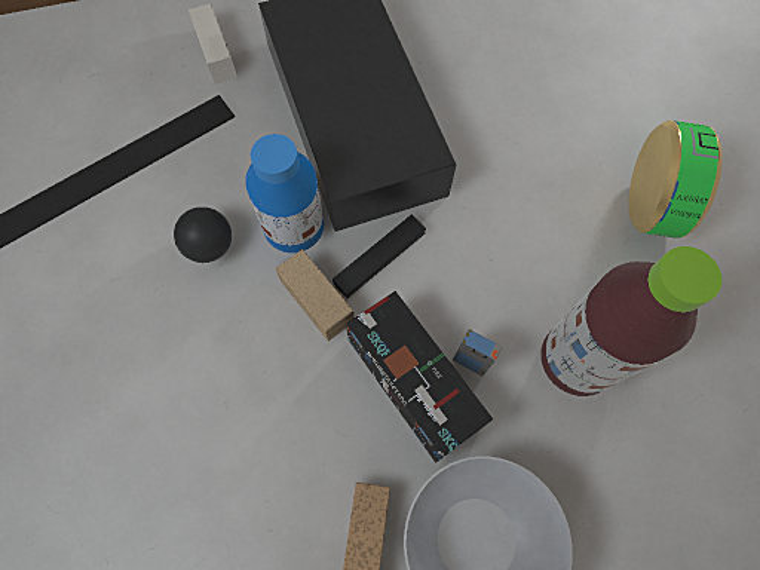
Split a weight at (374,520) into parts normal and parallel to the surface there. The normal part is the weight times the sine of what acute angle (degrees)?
90°
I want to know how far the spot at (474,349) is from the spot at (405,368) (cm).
4.7cm
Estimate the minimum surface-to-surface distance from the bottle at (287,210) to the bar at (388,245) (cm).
3.5cm
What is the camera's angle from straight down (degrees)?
21°
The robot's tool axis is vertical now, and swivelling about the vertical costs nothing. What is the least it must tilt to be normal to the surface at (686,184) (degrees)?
36°
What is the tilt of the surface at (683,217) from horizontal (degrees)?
70°
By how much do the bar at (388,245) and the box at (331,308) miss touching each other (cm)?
0.6cm
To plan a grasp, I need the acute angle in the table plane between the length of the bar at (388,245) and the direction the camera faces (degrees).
47°
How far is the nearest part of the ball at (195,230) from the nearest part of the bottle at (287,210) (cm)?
2.2cm
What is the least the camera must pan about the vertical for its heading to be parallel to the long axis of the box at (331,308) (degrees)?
40°
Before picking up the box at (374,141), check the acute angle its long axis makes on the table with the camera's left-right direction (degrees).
71°
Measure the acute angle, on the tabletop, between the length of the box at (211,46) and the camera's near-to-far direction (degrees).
23°
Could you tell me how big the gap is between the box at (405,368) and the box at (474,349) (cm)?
1.3cm
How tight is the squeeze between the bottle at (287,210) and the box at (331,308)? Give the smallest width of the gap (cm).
1.0cm
